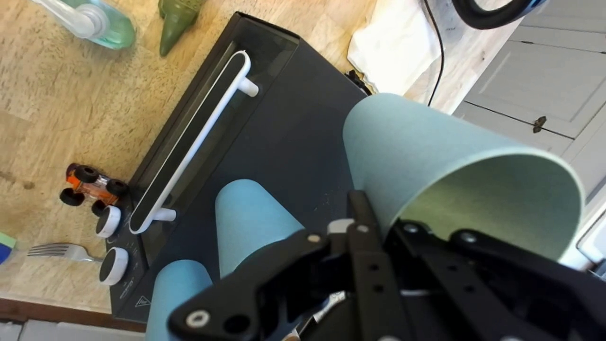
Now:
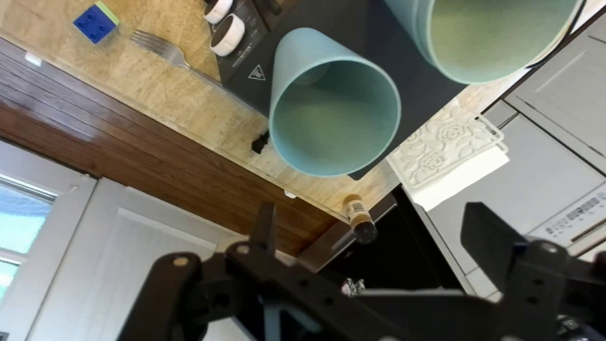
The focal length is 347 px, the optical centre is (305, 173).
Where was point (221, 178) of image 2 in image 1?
hidden
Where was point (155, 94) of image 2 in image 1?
[62, 288]
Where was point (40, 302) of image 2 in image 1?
out of view
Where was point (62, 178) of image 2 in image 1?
out of view
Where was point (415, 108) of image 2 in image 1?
hidden
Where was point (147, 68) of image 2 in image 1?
[51, 269]
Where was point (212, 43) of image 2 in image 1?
[100, 275]
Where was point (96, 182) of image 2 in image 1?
[21, 327]
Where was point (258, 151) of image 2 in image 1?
hidden
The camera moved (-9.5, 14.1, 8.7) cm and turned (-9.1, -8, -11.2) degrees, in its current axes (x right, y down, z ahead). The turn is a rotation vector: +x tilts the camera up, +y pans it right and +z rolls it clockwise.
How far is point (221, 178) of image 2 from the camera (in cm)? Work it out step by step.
In image 1: hidden, so can't triangulate
Depth by eye ≈ 179.4 cm
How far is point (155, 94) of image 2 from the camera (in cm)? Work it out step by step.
In image 1: (62, 288)
Lens distortion: small
Corrected for the turn = (62, 288) rotated by (9.1, 8, 11.2) degrees = (123, 184)
Parallax in y = 184 - 94 = 90 px
Pixels from centre = 184 - 173 = 11 px
Depth = (focal length · move down - pixels from centre · move ahead) / parallax = (347 · 14.1 - 11 · 8.7) / 90 = (4892.7 - 95.7) / 90 = 4797 / 90 = 53.3 cm
